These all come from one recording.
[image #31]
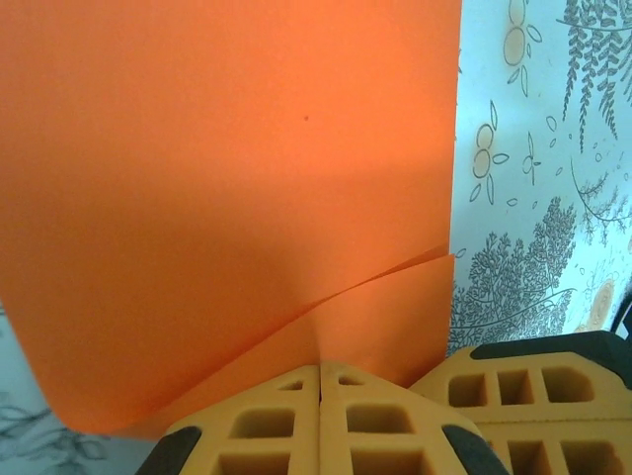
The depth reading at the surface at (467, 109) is 11.1 cm.
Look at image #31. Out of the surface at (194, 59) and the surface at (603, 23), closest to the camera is the surface at (194, 59).
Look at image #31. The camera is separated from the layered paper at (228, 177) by 6.9 cm.
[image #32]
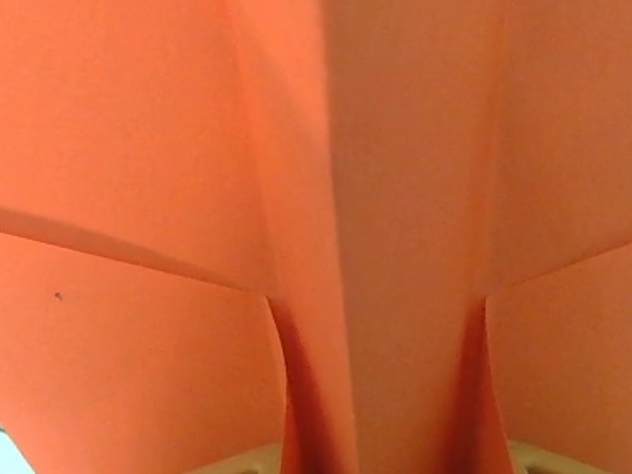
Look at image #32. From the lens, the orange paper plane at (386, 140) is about 7.2 cm away.
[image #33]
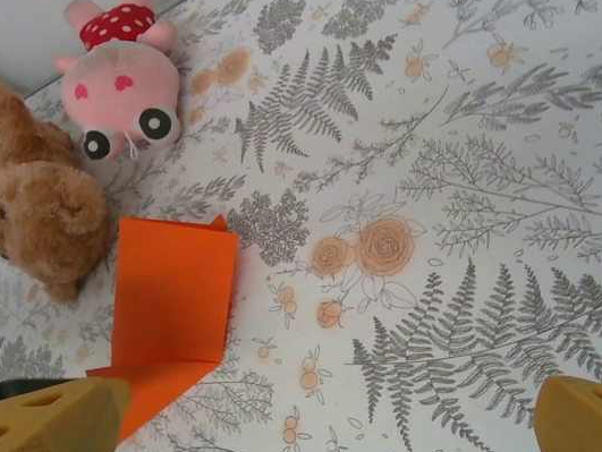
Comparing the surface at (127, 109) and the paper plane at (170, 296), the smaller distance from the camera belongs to the paper plane at (170, 296).
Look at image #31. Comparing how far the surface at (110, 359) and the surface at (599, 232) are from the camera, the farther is the surface at (599, 232).
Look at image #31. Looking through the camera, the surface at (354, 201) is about 8.9 cm away.
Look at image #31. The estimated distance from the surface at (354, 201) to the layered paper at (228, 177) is 3.2 cm.
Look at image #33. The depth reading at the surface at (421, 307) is 25.8 cm.
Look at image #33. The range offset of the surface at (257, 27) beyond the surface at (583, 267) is 21.3 cm.
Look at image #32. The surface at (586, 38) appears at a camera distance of 7.8 cm.
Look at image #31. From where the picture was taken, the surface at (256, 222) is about 7.5 cm away.
